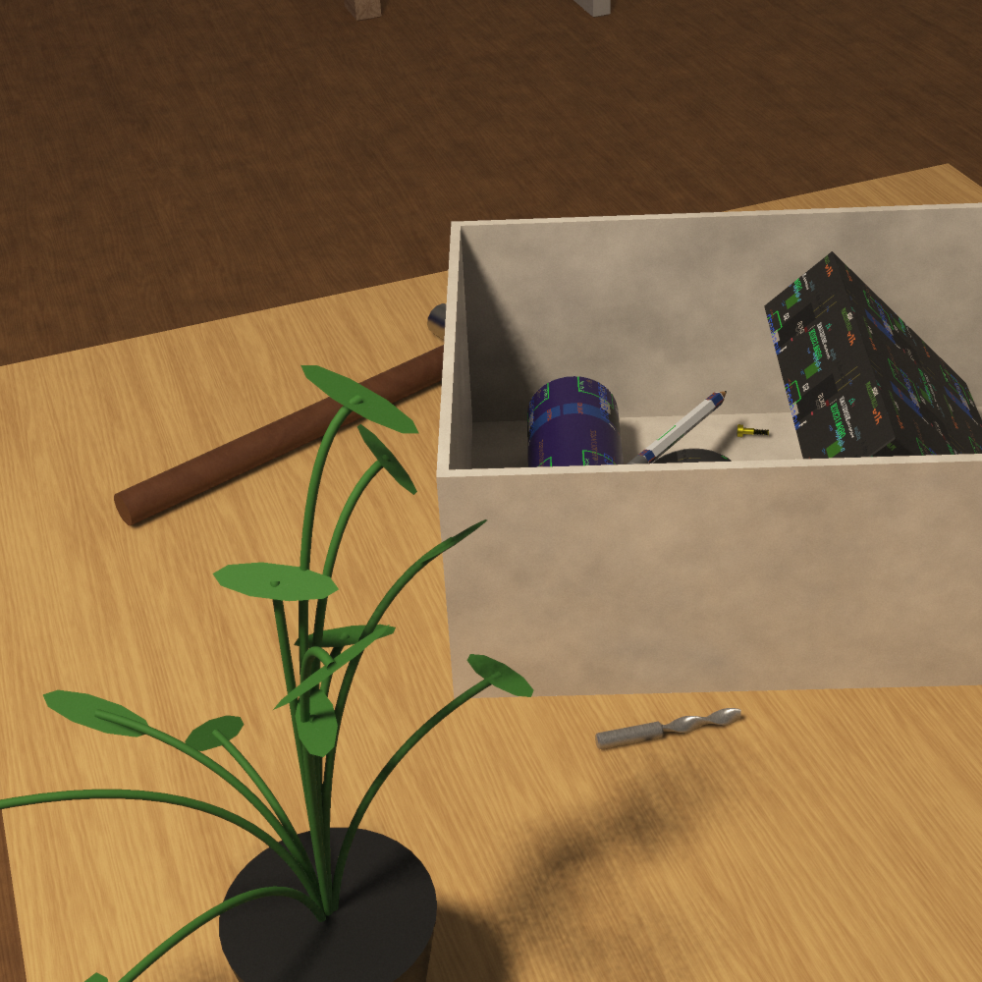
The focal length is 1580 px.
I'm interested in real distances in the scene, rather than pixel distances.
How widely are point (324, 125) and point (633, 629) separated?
102.67 inches

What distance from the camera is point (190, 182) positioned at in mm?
3166

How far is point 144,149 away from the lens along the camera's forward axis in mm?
3298

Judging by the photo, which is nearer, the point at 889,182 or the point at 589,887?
the point at 589,887

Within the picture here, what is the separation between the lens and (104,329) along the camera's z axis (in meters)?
2.72

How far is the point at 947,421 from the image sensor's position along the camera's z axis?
102.2cm

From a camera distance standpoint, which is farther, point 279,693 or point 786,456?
point 786,456

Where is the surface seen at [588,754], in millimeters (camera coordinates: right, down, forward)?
(58, 155, 929)

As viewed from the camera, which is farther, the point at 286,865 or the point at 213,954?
the point at 213,954

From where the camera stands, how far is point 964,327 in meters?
1.15

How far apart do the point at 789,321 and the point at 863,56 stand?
8.795 ft

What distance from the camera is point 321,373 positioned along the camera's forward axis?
1.981ft

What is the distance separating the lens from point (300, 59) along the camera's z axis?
3655mm

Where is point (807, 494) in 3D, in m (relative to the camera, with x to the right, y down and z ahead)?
(0.175, 0.002, 0.873)

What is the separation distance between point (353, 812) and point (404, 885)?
16.2cm

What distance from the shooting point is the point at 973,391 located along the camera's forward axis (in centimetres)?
118.2

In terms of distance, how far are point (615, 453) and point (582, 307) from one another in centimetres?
12.8
